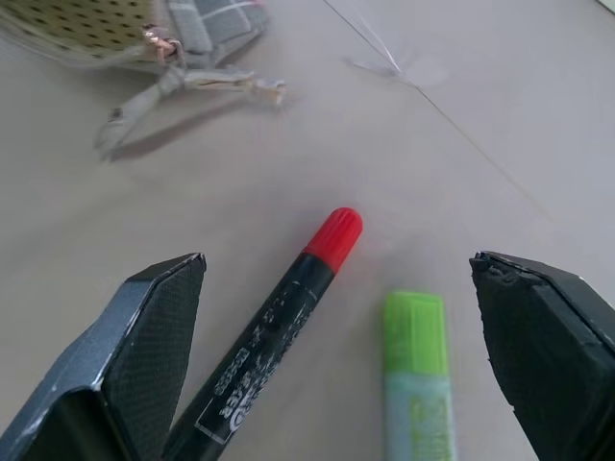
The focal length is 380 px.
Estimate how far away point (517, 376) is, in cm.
7.6
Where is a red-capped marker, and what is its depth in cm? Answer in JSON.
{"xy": [280, 318], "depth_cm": 13.6}
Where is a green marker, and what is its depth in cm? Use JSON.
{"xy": [415, 369], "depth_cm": 14.4}
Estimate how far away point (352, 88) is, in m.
0.227
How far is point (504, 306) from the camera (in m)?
0.082
